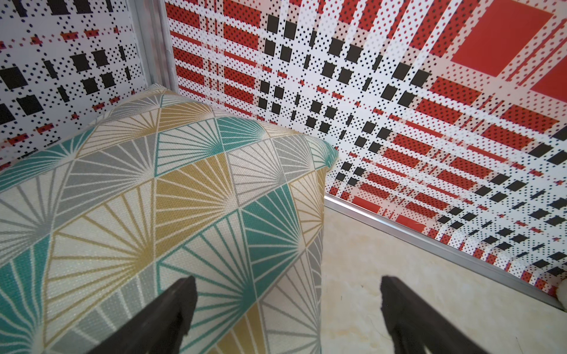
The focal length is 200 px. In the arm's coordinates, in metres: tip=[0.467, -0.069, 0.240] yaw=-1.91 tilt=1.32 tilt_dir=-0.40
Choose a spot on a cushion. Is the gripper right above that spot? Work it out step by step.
Cushion: at (153, 199)
Spot straight below the gripper: (259, 331)
Gap right in the image ≈ -0.105 m
Gap up in the image ≈ 0.078 m
Image right, in the arm's axes = (cos(yaw), sin(yaw)) = (cos(-1.91), sin(-1.91)) = (-0.333, -0.943)
Image up, in the arm's axes = (-sin(yaw), cos(yaw)) = (0.943, -0.333)
Move = gap right * image right + gap up * image up = -0.105 * (-0.333, -0.943) + 0.078 * (0.943, -0.333) = (0.109, 0.073) m
Target = tip + move = (0.467, -0.069) + (0.109, 0.073) = (0.576, 0.004) m
Length of the move = sqrt(0.109^2 + 0.073^2) = 0.131 m
Lined up (within 0.02 m)? 0.131 >= 0.02, so no
